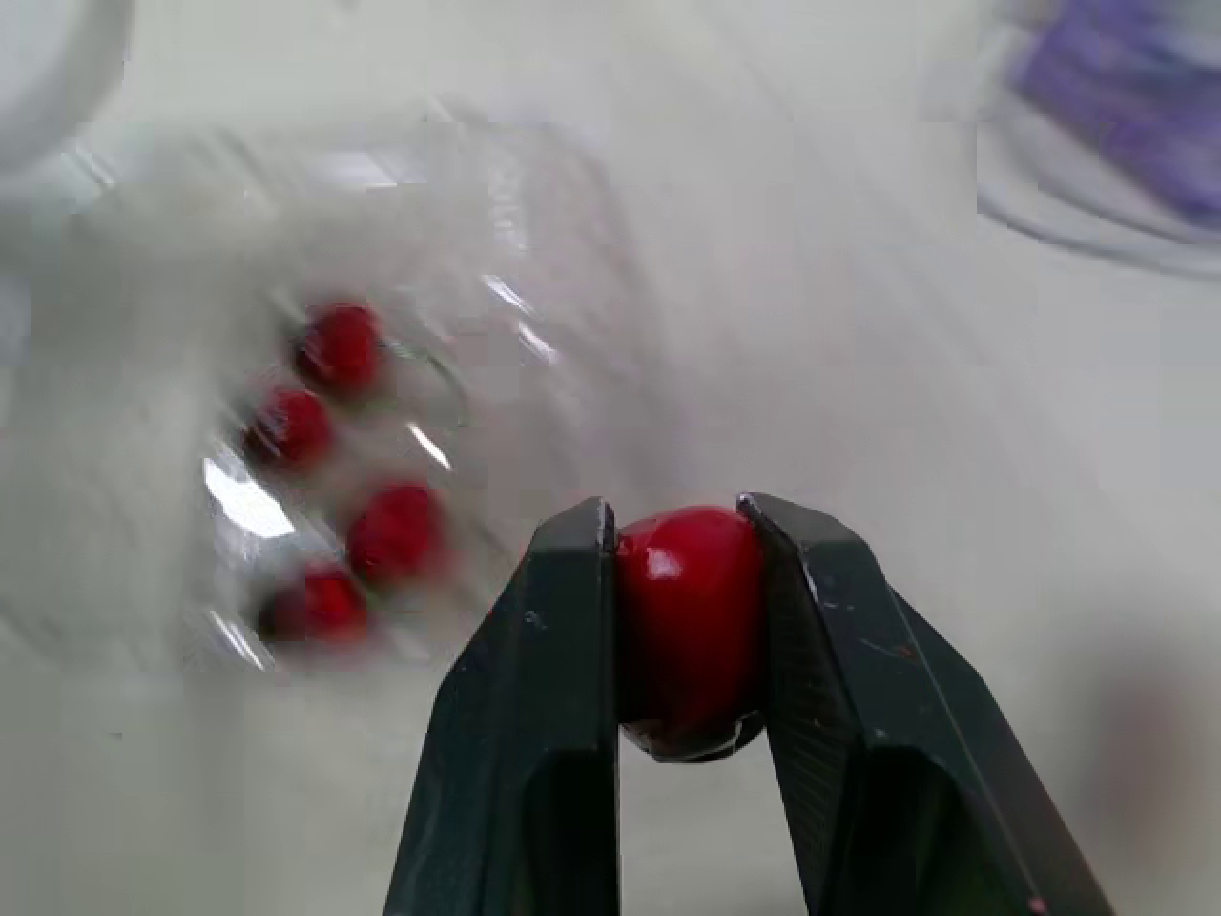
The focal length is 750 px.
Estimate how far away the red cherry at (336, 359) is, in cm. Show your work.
Actual size ≈ 3.0 cm
Edge pixels: (336, 304), (336, 394)
Apparent size = 394 - 304 = 90 px
Distance from the camera = focal length * actual size / apparent size = 750 * 3.0 / 90 = 25.0 cm
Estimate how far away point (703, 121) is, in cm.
33.1
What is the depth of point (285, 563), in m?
0.224
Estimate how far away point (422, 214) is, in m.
0.296
